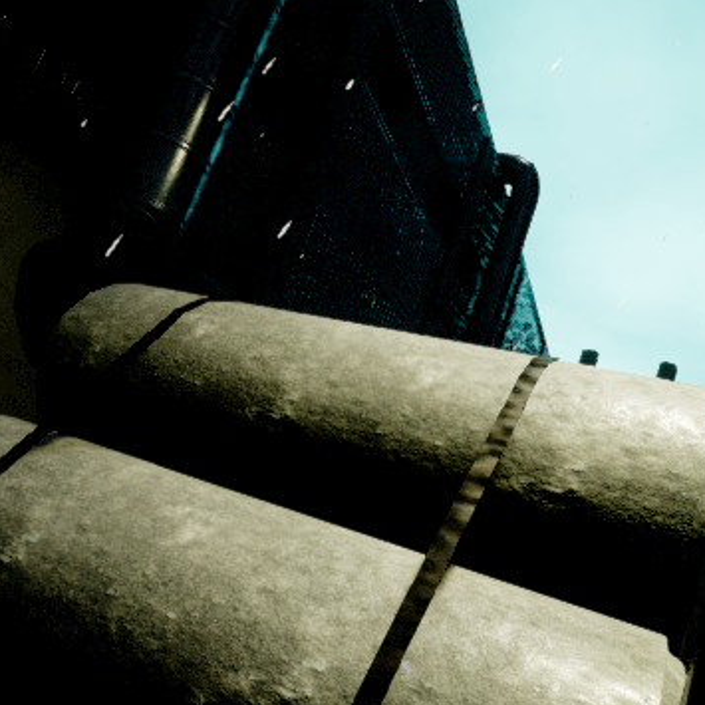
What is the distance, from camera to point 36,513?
4060mm

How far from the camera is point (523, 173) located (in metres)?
22.1

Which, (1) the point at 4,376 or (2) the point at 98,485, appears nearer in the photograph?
(2) the point at 98,485

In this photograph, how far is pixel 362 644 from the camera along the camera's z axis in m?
2.96

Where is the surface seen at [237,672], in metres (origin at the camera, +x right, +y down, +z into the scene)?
(-0.57, 1.59, 3.01)

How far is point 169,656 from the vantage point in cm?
317

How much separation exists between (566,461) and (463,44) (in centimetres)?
1653

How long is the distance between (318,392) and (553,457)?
1748 millimetres

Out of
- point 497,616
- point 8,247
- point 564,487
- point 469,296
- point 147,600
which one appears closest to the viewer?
point 497,616

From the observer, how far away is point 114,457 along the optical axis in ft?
15.6

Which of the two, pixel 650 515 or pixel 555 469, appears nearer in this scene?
pixel 650 515

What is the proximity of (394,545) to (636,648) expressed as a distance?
1.58 m

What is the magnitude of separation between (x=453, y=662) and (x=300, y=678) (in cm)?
74

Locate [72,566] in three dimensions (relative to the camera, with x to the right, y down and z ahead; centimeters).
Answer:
(-163, 127, 367)

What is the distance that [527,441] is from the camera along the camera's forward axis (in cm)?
394

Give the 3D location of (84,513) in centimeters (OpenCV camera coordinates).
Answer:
(-167, 103, 398)

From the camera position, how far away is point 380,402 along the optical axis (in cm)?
446

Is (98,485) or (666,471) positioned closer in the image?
(666,471)

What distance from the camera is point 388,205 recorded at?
52.4 ft

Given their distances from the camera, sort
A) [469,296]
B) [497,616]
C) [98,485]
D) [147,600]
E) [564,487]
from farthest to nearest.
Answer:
[469,296], [98,485], [564,487], [147,600], [497,616]

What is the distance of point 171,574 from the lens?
3.49 meters

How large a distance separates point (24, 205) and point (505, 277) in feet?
51.7

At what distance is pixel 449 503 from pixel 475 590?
0.79 metres
